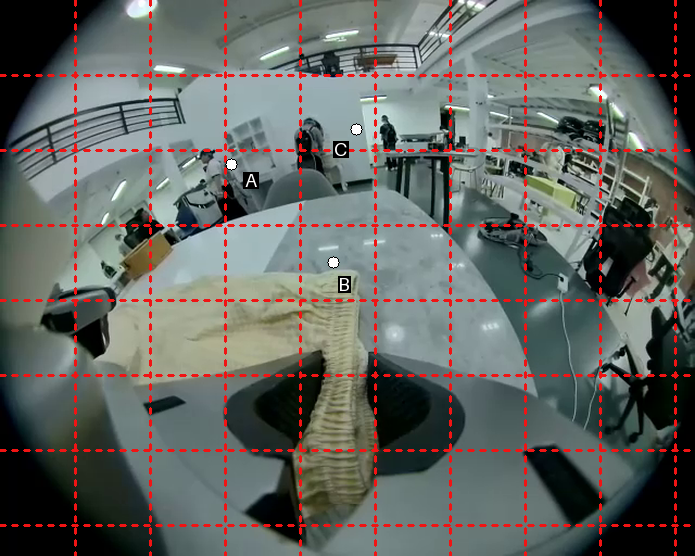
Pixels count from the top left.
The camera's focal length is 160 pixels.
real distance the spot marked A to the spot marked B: 4.41 m
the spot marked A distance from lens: 2.81 m
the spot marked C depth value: 2.62 m
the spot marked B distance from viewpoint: 0.20 m
